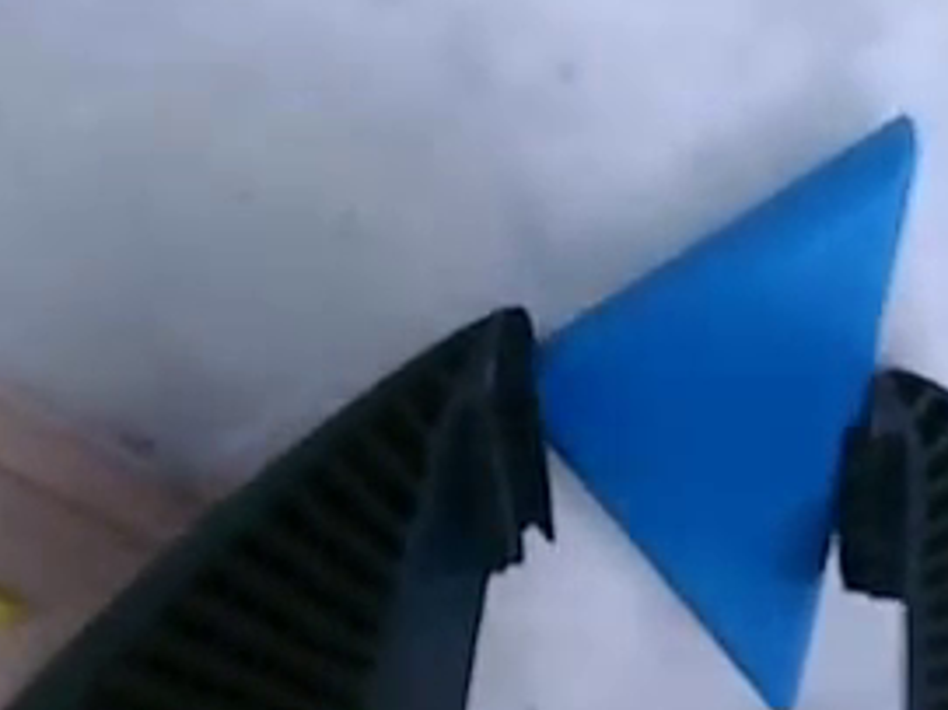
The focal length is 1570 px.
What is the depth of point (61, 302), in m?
0.119
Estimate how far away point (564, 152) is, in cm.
11.3
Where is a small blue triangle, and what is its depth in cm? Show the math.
Position in the image: (701, 393)
Endpoints: (548, 346), (854, 417)
Size in pixels = sqrt((854 - 548)^2 + (417 - 346)^2) = 314 px
Actual size: about 2.3 cm
Distance from the camera = focal length * actual size / size in pixels = 1570 * 2.3 / 314 = 11.5 cm
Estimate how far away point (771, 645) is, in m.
0.123
